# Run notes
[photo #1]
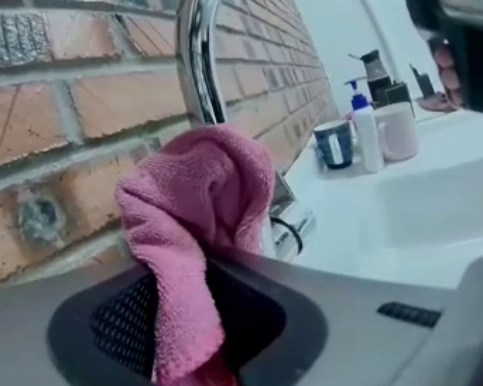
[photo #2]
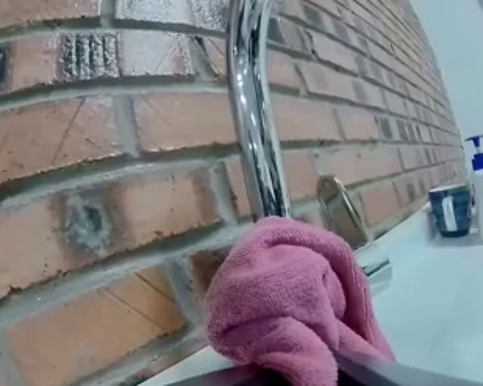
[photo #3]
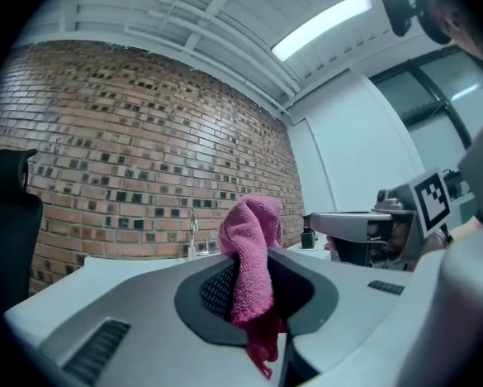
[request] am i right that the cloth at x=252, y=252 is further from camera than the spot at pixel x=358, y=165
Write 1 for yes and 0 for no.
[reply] 0
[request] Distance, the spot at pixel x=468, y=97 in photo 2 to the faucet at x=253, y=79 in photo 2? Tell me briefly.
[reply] About 55.7 inches apart.
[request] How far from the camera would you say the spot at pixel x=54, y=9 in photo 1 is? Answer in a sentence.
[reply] That's 3.1 inches.
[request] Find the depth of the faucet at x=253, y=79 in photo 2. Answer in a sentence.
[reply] It's 4.9 inches away.
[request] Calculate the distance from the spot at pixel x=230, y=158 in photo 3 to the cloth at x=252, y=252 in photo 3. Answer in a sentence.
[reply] The distance is about 35.5 inches.
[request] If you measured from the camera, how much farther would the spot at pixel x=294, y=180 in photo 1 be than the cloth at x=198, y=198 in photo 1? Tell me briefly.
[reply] Something like 10.8 inches.
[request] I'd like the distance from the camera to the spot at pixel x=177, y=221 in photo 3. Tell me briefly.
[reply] Roughly 24.1 inches from the viewpoint.
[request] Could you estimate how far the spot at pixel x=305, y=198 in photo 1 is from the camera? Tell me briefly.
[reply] Roughly 15.6 inches.
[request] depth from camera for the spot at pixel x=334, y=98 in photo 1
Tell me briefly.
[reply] 49.4 inches or so.
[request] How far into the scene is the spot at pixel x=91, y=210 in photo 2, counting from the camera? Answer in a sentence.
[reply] Its depth is about 5.8 inches.
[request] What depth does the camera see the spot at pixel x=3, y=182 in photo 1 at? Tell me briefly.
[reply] 2.8 inches, roughly.
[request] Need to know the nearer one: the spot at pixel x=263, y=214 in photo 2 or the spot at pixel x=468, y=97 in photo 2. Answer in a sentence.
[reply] The spot at pixel x=263, y=214 in photo 2 is nearer the lens.
